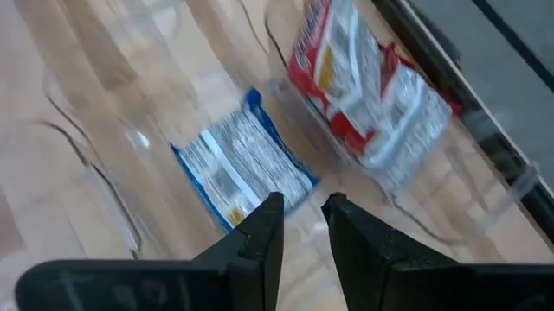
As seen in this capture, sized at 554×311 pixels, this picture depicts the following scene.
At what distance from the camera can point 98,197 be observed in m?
0.285

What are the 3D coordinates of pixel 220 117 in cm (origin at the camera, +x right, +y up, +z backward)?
(-7.0, 4.7, -31.7)

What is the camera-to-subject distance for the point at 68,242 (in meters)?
0.273

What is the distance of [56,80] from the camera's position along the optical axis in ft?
1.002

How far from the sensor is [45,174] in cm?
28.4

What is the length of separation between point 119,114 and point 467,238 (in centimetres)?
41.7

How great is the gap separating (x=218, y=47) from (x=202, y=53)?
0.020m

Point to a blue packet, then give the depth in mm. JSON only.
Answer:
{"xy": [245, 169], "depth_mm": 268}

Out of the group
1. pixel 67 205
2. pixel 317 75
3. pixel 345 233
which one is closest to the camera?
pixel 345 233

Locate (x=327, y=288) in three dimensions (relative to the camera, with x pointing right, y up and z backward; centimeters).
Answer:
(4.7, -13.4, -28.5)

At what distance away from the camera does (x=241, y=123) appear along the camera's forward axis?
0.911 feet

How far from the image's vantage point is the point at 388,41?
1.195 feet

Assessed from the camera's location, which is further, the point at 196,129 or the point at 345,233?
the point at 196,129

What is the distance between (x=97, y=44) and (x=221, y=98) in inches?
6.20

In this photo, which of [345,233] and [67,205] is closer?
[345,233]

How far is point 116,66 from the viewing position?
31.6cm

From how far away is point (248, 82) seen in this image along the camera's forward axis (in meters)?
0.330

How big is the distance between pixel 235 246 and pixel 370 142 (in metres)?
0.212
